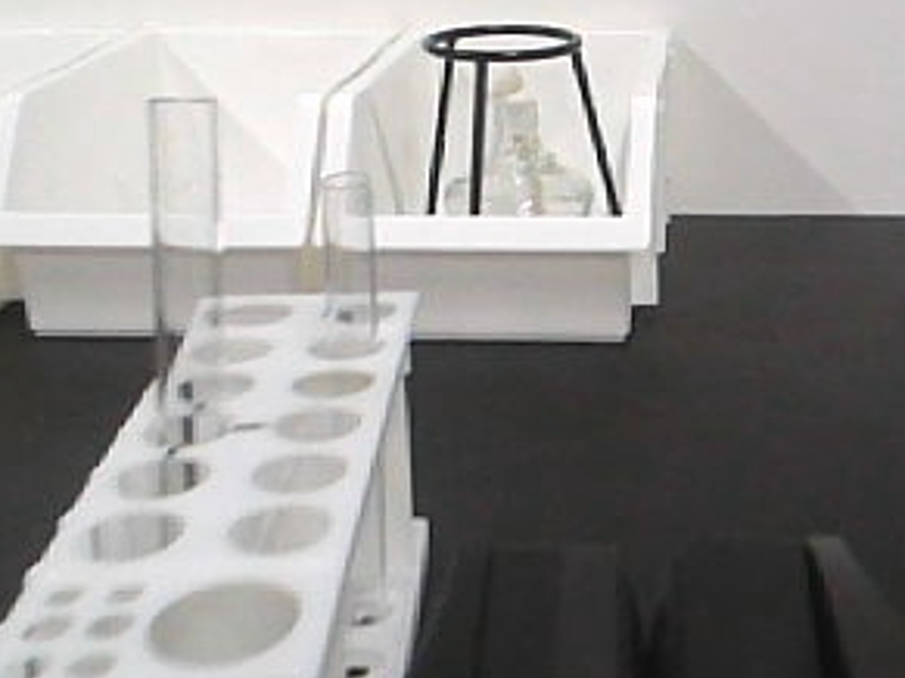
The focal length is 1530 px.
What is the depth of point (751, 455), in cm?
61.8
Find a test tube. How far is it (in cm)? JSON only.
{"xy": [346, 331], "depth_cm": 45.9}
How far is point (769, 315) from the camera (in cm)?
77.1
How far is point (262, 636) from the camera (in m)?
0.33
